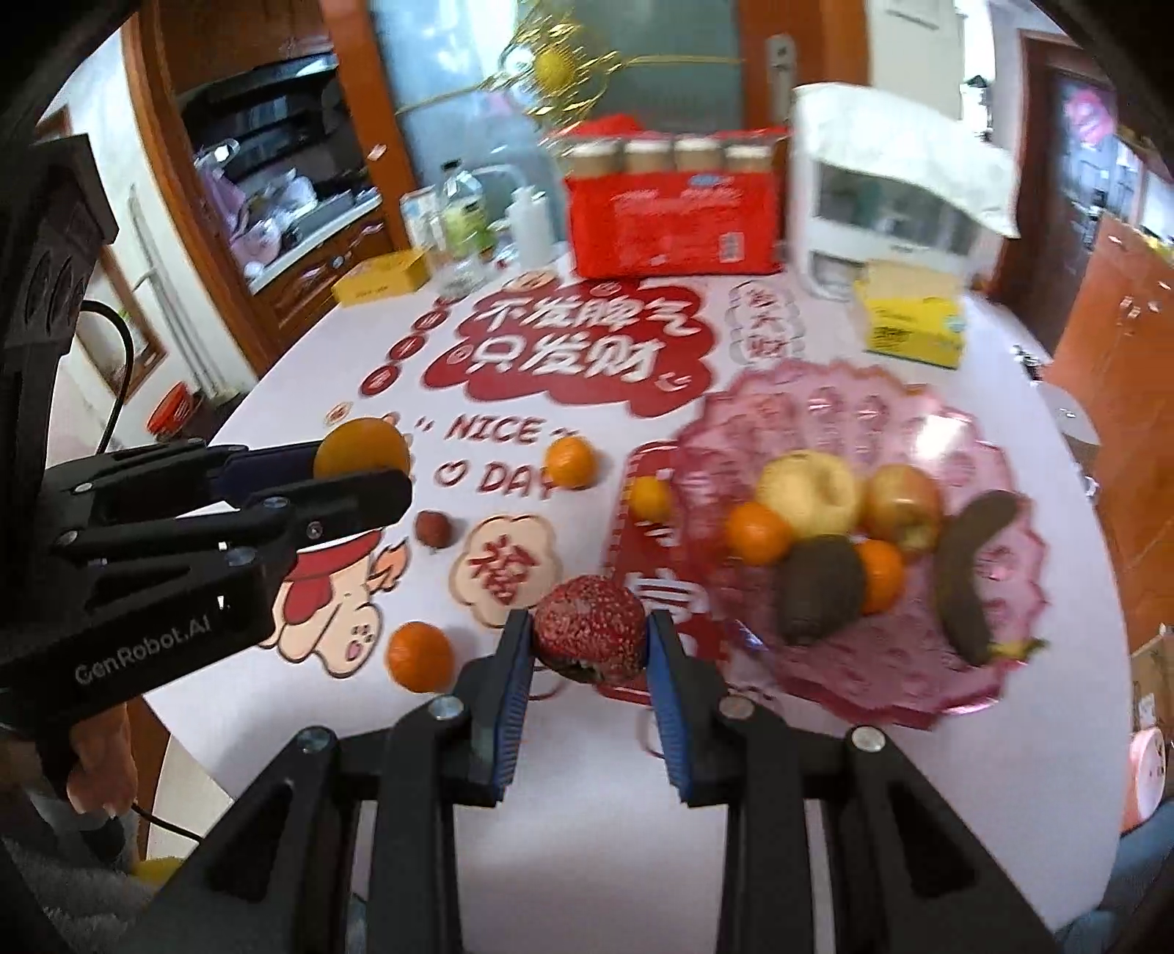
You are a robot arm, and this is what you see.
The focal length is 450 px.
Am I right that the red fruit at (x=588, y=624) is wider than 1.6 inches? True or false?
false
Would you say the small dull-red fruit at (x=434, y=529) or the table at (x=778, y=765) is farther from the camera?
the small dull-red fruit
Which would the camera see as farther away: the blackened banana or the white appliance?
the white appliance
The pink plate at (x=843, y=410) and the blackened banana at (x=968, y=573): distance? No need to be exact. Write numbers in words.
seven inches
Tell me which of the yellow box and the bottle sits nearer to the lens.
the yellow box
